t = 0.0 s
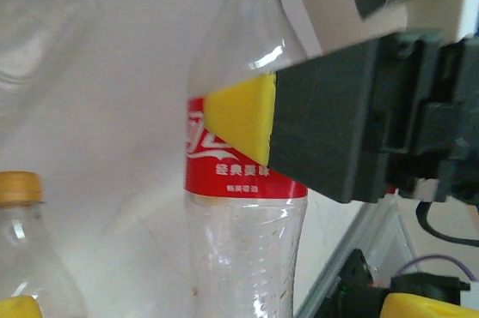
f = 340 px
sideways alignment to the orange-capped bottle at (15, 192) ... left by 11 cm
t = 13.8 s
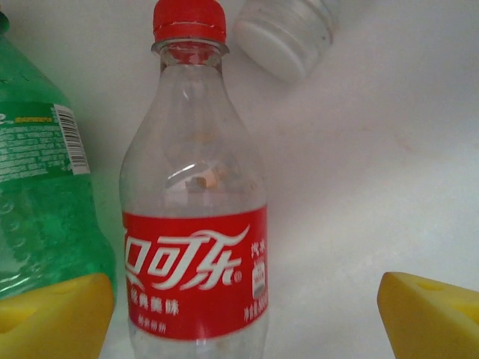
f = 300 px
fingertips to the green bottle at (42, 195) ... 9 cm
